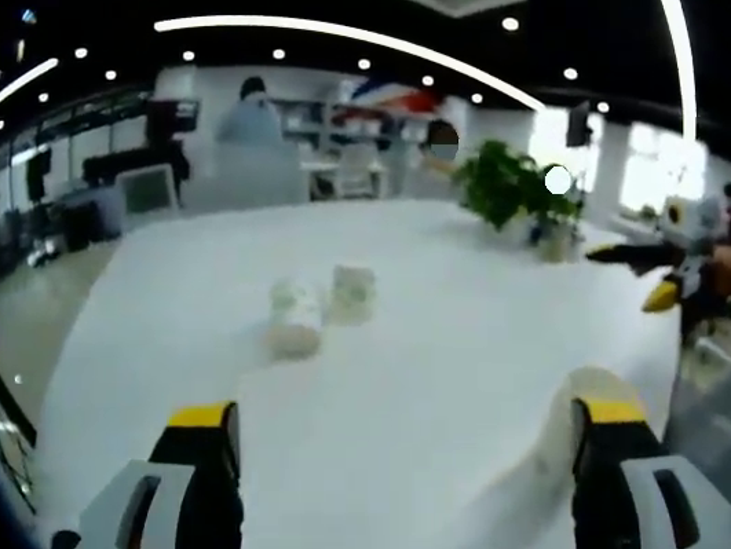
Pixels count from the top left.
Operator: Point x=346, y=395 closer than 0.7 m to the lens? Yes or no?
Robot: Yes.
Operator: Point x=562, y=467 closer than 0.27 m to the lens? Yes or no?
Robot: Yes.
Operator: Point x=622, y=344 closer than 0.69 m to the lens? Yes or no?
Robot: Yes.
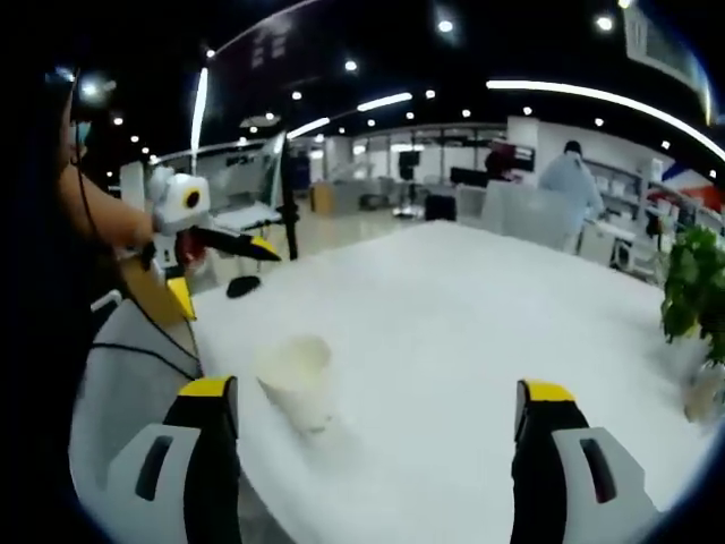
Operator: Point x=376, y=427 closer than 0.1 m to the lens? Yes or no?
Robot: No.
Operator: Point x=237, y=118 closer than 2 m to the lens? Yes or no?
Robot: No.
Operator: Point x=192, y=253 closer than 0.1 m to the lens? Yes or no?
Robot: No.
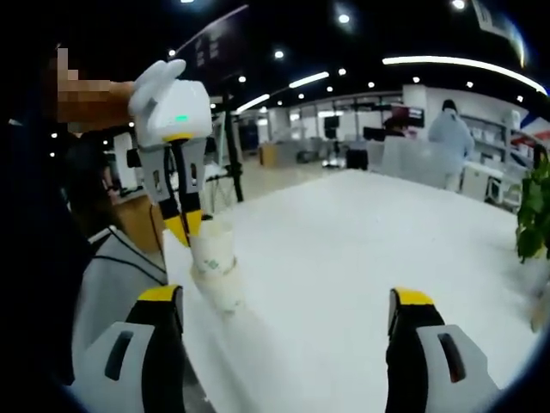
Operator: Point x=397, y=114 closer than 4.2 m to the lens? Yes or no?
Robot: Yes.
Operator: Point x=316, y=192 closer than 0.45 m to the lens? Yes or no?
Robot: No.
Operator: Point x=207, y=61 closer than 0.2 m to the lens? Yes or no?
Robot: No.
